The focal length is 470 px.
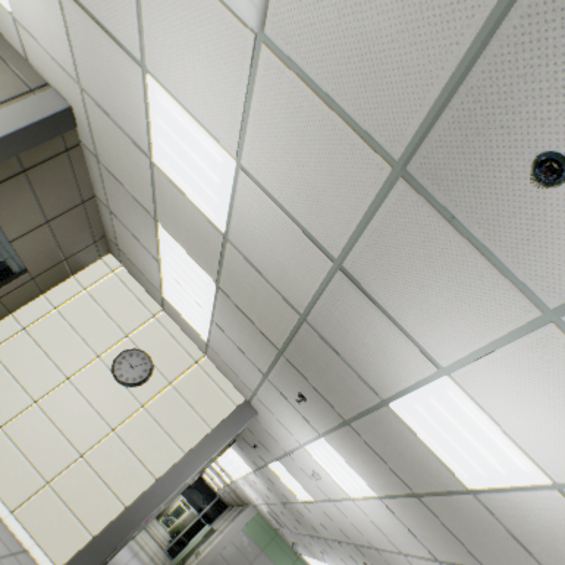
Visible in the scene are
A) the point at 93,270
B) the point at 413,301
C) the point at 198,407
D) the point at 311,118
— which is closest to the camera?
the point at 311,118

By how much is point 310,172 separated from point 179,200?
202 cm

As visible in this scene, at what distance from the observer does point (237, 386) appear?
7.16 metres

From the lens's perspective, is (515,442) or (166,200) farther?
(166,200)

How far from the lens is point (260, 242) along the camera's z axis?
12.5 ft

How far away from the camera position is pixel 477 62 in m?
1.73

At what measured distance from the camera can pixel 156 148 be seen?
4.23m

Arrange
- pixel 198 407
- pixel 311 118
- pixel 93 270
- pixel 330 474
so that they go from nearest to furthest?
pixel 311 118 → pixel 330 474 → pixel 198 407 → pixel 93 270

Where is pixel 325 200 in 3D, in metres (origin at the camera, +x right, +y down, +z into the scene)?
(0.27, -0.49, 2.88)

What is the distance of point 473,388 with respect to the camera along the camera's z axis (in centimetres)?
285

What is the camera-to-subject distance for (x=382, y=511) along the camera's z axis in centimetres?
564

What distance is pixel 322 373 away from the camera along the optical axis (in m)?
4.47

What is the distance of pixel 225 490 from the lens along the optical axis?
18.8 meters

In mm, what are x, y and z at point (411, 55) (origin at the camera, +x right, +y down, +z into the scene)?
(525, -906, 1919)

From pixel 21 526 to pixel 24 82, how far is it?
17.2 feet

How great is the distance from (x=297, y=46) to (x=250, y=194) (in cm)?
129

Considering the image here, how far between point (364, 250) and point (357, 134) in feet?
2.43

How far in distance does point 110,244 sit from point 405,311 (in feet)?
18.9

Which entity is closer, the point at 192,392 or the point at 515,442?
the point at 515,442

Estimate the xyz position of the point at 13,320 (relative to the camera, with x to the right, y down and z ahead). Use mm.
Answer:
(-3893, 585, 7126)

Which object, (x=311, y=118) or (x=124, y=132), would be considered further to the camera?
(x=124, y=132)

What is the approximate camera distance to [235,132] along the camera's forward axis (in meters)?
3.18

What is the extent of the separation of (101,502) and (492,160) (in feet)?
21.2
